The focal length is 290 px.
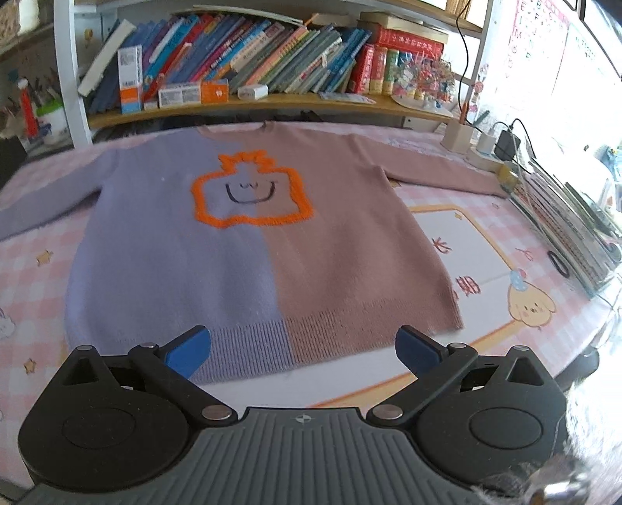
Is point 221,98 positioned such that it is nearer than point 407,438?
No

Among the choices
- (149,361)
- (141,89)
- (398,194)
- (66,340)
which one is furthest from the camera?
(141,89)

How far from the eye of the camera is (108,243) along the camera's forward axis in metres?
0.254

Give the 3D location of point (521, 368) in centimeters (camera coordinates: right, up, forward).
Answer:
(6.9, -3.4, 6.7)

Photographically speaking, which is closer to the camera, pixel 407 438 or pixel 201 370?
pixel 407 438

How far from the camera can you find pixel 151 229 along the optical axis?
0.275m

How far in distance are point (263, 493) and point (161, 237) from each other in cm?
27.7

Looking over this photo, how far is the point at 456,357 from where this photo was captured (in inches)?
3.02

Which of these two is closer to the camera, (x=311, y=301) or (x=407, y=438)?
(x=407, y=438)

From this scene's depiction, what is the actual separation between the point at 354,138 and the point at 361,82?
233 mm

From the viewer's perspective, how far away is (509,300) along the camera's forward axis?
267mm

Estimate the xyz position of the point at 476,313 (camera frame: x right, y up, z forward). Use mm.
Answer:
(176, -55, 251)

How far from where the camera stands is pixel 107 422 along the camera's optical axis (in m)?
0.044

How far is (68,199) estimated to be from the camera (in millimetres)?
311

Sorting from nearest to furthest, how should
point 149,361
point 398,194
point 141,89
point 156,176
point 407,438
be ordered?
point 407,438
point 149,361
point 156,176
point 398,194
point 141,89

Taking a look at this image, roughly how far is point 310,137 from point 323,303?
13.46 inches

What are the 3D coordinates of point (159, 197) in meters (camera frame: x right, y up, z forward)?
(-0.172, 0.075, 0.316)

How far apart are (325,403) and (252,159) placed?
33.7 centimetres

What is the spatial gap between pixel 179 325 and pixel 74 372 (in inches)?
5.83

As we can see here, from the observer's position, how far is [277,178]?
0.367 meters

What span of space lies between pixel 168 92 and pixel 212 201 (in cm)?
33.1

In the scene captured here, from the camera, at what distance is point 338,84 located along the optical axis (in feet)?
1.918

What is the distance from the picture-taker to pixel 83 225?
0.281 m
